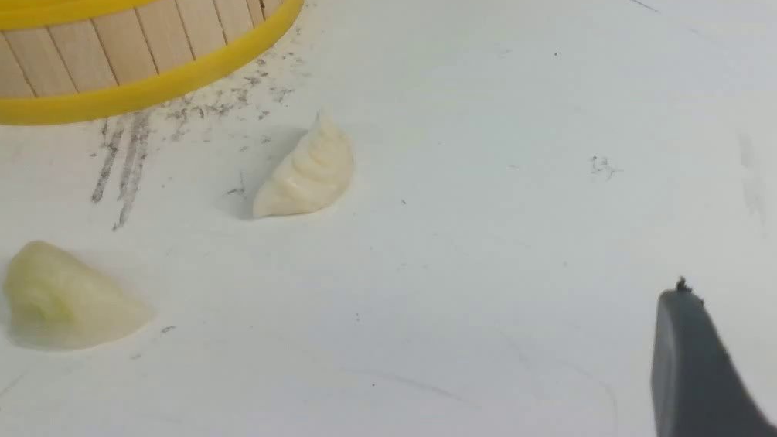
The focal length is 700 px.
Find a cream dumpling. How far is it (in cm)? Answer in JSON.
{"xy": [308, 175], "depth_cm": 29.6}
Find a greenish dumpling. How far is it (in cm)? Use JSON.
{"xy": [63, 302], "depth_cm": 24.7}
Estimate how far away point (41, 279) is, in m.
0.249
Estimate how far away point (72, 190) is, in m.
0.309
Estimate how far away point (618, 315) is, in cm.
25.7
